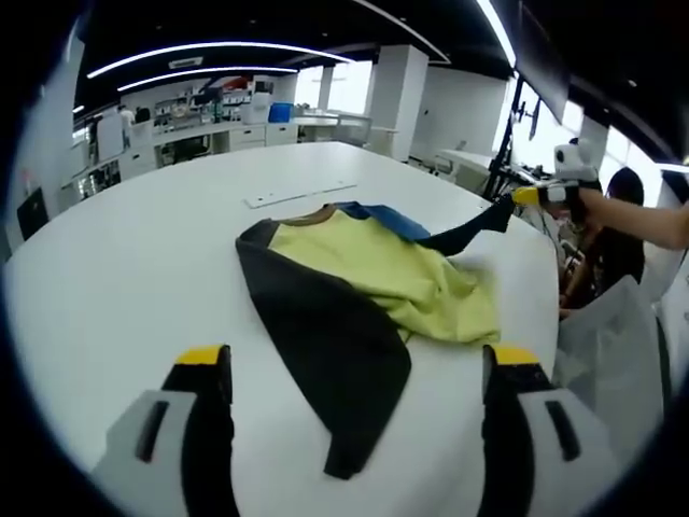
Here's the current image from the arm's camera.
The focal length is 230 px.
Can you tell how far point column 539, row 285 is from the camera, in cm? Approximately 35.2 centimeters.
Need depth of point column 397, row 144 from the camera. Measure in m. I'd say 4.185 meters.
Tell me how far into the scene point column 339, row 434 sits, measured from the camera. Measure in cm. 14.0 centimeters, roughly.
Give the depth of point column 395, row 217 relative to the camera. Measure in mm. 388 millimeters or so.
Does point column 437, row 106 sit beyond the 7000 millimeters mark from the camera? No.
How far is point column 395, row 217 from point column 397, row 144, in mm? Close to 4424 millimeters.
